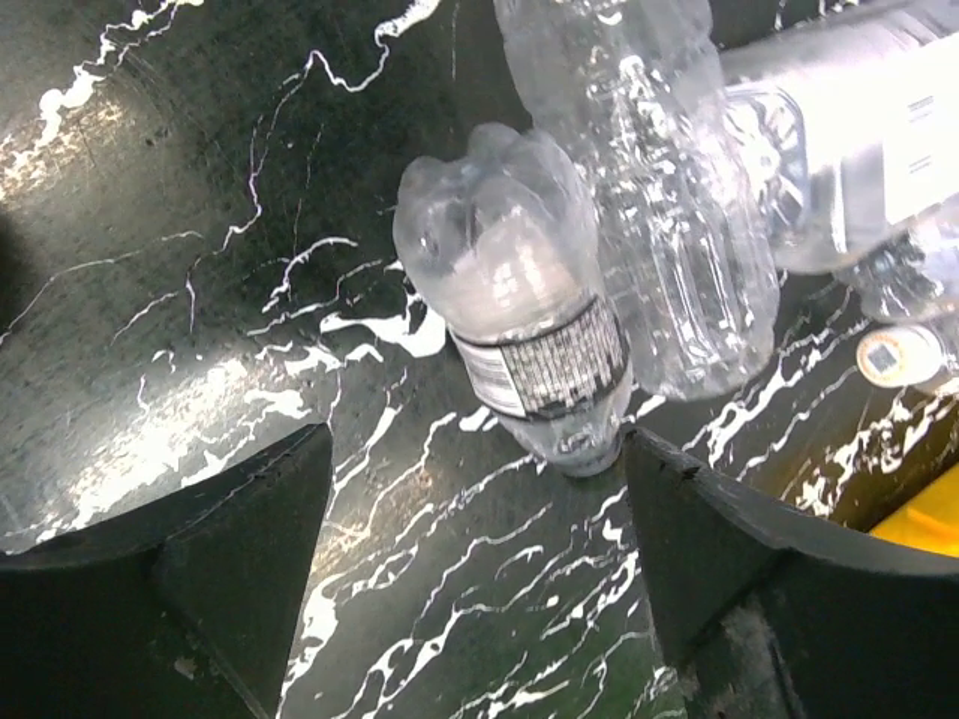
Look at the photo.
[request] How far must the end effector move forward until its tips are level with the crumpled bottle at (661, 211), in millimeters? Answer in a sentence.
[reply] The remaining forward travel before the fingers are even with the crumpled bottle at (661, 211) is 82 millimeters.
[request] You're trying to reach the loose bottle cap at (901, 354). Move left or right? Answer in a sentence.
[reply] To line up with the loose bottle cap at (901, 354), the gripper must shift right.
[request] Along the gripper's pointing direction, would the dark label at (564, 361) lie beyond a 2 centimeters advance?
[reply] yes
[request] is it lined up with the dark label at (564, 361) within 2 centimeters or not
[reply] no
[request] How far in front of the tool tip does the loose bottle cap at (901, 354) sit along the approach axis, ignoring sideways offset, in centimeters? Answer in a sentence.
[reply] Only counting the approach direction, the loose bottle cap at (901, 354) is forward of the fingertip plane by 11.5 centimeters.
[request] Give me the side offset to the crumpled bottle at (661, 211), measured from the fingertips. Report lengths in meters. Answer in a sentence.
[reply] The left/right displacement of the crumpled bottle at (661, 211) relative to the tool tip is 0.061 meters to the right.
